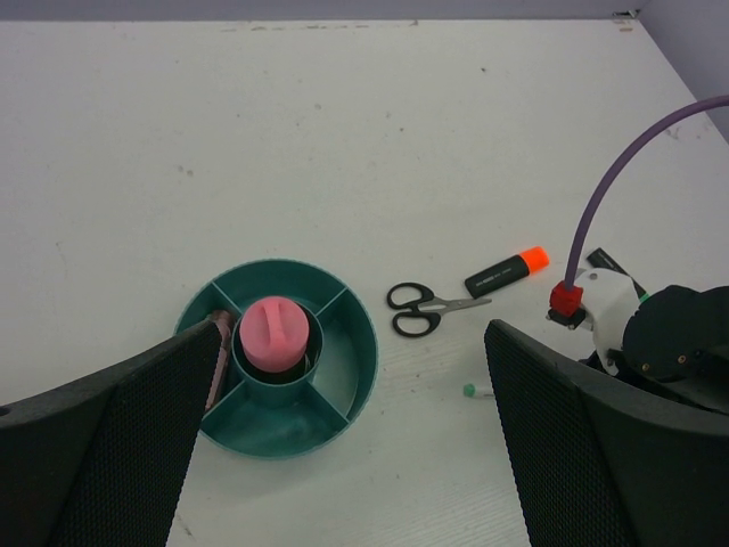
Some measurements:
> Does the camera see the point at <690, 463> from a shorter distance than the orange cap? Don't guess: give "n/a" if it isn't shown.
Yep
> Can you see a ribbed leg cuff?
Nope
> Find the black-handled scissors and give the pixel. Don't guess: give "n/a" if it isn't shown.
<424, 310>
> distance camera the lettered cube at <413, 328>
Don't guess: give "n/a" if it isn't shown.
n/a
